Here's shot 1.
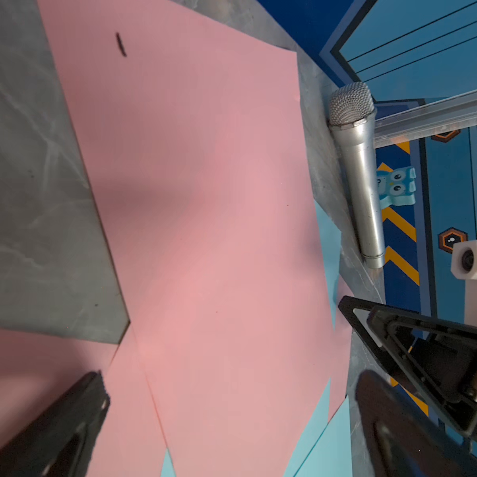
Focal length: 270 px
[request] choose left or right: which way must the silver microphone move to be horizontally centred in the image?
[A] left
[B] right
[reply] A
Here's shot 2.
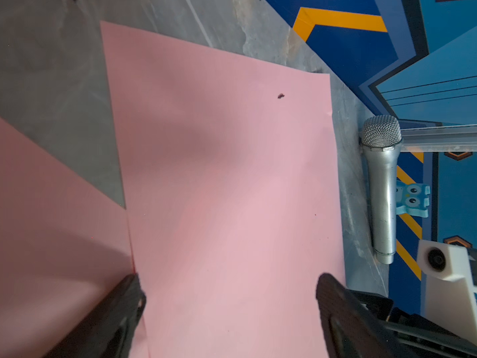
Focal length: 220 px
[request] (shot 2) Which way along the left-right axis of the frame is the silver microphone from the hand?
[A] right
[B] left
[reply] A
